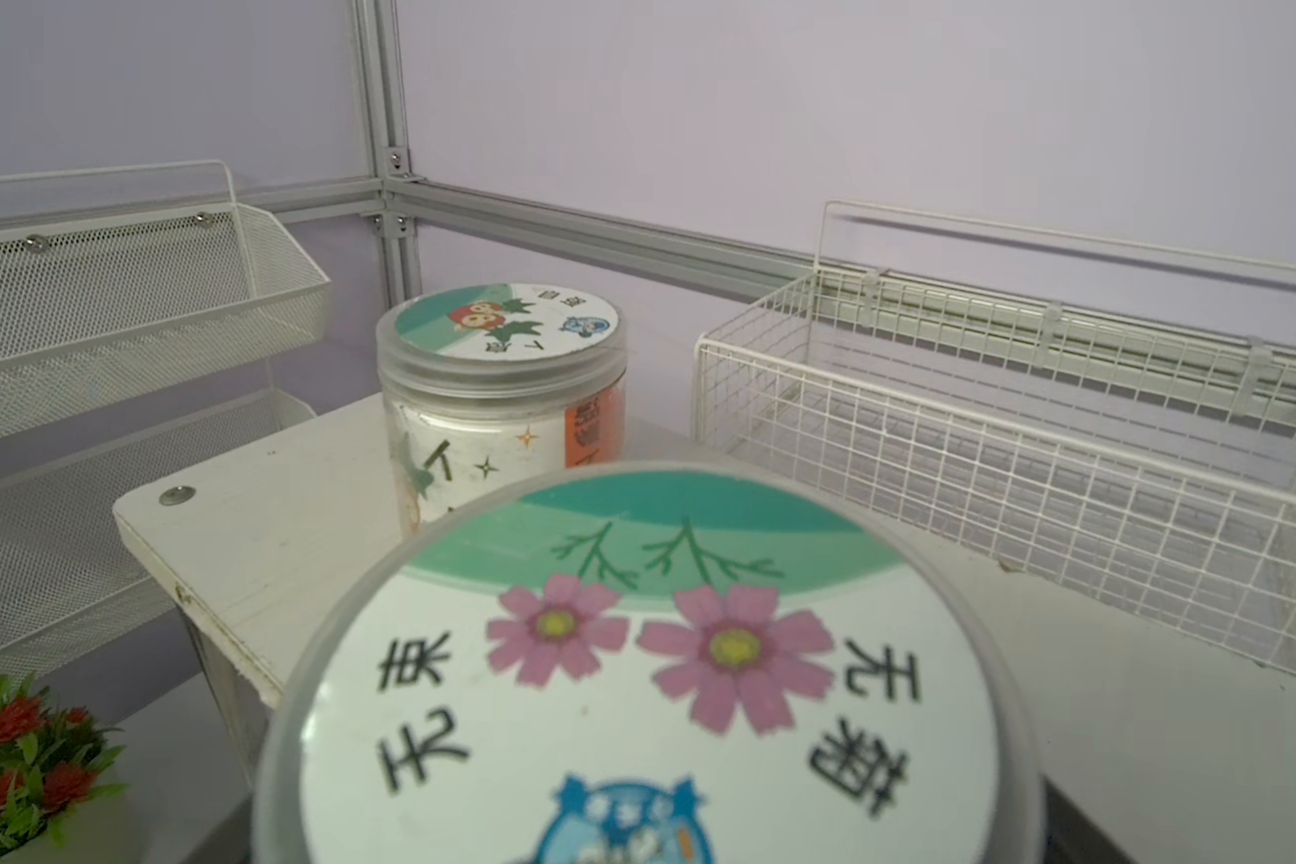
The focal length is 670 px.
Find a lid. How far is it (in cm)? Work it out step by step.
Location: (648, 727)
Edge pixels: (272, 727), (1027, 727)
Span in the image = 1027 - 272 = 755 px
Physical span ~ 7.7 cm
Depth = focal length * physical span / span in the image = 670 * 7.7 / 755 = 6.8 cm
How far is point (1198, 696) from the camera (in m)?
0.207
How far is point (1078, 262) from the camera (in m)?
0.376
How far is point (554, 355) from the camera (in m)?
0.205
